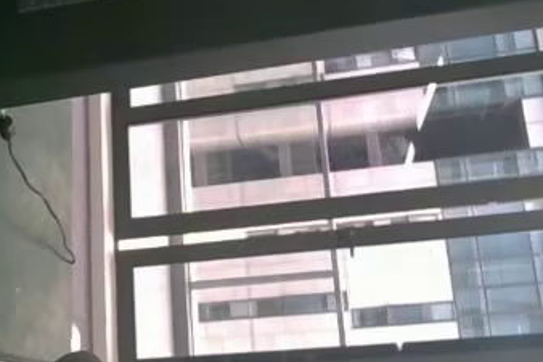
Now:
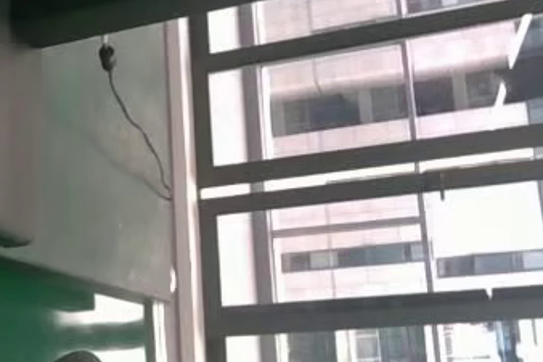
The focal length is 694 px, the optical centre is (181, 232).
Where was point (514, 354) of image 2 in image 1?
out of view
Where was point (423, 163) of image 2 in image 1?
[337, 219]
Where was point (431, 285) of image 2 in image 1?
[344, 338]
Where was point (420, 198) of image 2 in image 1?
[333, 253]
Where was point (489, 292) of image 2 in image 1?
[399, 345]
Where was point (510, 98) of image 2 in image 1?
[418, 158]
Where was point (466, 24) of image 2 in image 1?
[377, 90]
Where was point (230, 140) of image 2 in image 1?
[149, 192]
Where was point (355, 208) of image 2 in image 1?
[270, 262]
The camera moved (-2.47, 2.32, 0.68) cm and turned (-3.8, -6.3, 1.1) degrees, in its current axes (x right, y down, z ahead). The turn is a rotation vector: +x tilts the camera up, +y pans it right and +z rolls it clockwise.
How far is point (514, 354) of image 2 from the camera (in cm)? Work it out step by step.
Same point in image 1: out of view, so can't triangulate
Depth ~ 258.6 cm
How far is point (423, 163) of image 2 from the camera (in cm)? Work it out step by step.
Same point in image 1: (337, 219)
Lens distortion: small
Corrected for the turn = (337, 219) rotated by (3.8, 6.3, -1.1) degrees = (420, 168)
Parallax in y = 168 - 163 = 5 px, too small to triangulate
Depth ~ 284.0 cm
